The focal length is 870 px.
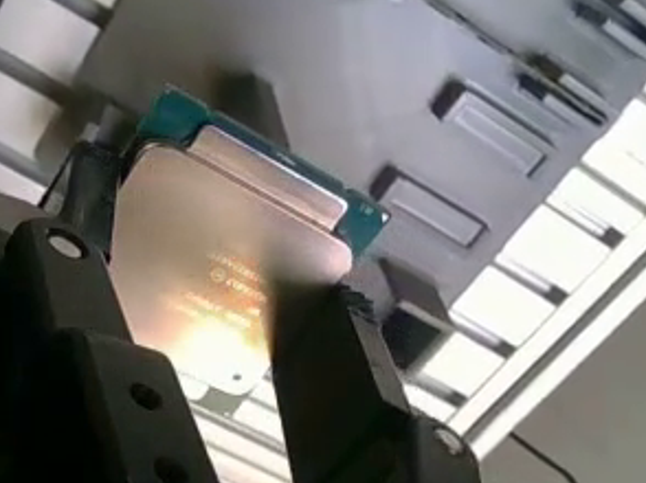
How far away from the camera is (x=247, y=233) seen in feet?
0.47

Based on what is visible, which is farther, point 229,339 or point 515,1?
point 515,1

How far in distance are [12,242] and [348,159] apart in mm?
312

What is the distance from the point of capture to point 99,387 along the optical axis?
0.265 ft

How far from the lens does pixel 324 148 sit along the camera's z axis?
0.41 metres

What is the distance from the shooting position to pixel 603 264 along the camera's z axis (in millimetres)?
469

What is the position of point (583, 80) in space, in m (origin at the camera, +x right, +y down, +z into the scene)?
(0.113, -0.071, 0.410)

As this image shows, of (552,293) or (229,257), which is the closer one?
(229,257)

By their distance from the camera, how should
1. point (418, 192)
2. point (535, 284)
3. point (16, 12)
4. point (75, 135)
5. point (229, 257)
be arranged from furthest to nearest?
point (535, 284) > point (418, 192) > point (75, 135) > point (16, 12) > point (229, 257)

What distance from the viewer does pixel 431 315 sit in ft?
1.36

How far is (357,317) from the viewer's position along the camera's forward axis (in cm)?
14.7

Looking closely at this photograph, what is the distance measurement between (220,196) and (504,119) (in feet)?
0.94

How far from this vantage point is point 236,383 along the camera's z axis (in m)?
0.16

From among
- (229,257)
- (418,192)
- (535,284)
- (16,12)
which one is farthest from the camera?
(535,284)

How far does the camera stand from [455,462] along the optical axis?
11.8cm

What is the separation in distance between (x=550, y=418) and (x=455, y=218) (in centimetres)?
130.5

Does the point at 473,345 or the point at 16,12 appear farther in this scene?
the point at 473,345

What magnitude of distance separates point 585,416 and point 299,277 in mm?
1606

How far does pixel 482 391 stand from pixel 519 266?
0.261ft

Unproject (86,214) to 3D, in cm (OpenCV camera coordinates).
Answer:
(-3.5, -0.4, 12.5)

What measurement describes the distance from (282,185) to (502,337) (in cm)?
36.1

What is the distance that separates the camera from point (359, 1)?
378mm

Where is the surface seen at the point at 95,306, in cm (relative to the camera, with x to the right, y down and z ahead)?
(-2.6, 0.7, 9.7)
